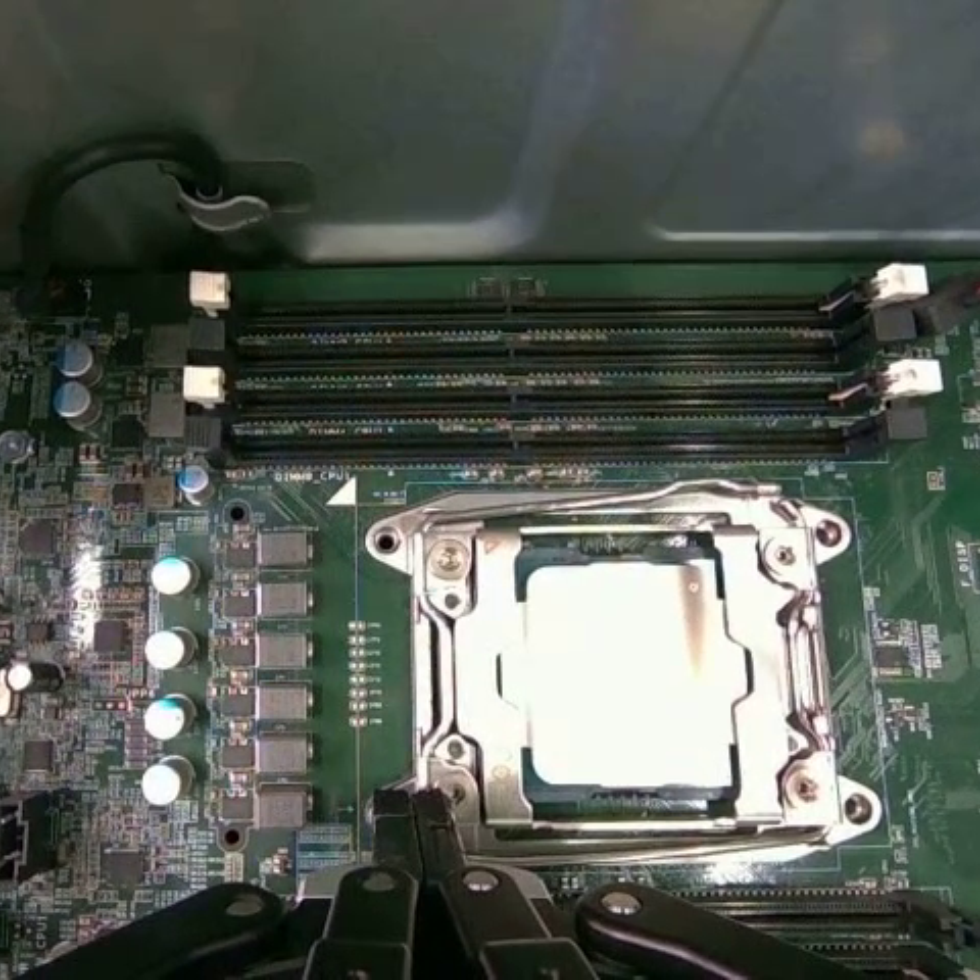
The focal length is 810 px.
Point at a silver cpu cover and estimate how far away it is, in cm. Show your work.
Pixel: (623, 703)
Opposite edges: (416, 686), (826, 666)
Size in the image = sqrt((826 - 416)^2 + (686 - 666)^2) = 410 px
Actual size ≈ 8.2 cm
Depth = focal length * actual size / size in the image = 810 * 8.2 / 410 = 16.2 cm
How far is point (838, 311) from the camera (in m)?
0.173
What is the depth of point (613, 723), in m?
0.157
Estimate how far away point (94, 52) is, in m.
0.123
